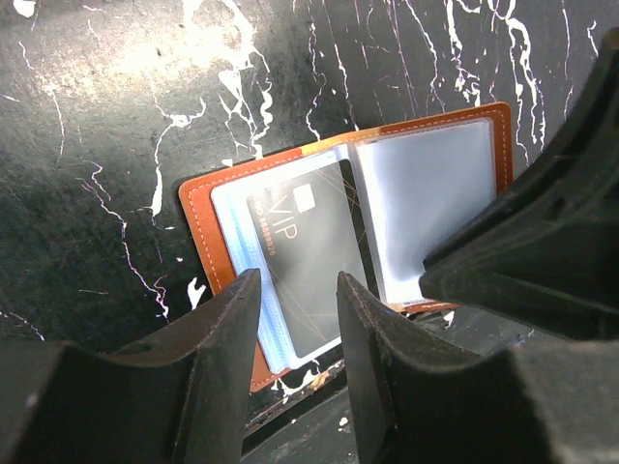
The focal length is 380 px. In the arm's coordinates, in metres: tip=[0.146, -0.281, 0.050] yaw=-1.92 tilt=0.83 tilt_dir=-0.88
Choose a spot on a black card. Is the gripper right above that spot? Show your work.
Black card: pixel (309, 262)
Going straight down, the gripper lands at: (273, 268)
Gap right in the image ≈ 0.017 m
Gap up in the image ≈ 0.001 m
Image right, in the arm's axes = (cos(yaw), sin(yaw)) = (cos(-1.92), sin(-1.92)) = (-0.342, -0.940)
Image up, in the arm's axes = (-sin(yaw), cos(yaw)) = (0.940, -0.342)
Move = gap right × image right + gap up × image up = 0.017 × (-0.342, -0.940) + 0.001 × (0.940, -0.342) = (-0.005, -0.016) m
Target = tip + move = (0.146, -0.281) + (-0.005, -0.016) = (0.141, -0.297) m
Length of the move = √((-0.005)² + (-0.016)²) = 0.017 m
Lined up (within 0.02 m)? 0.017 < 0.02, so yes
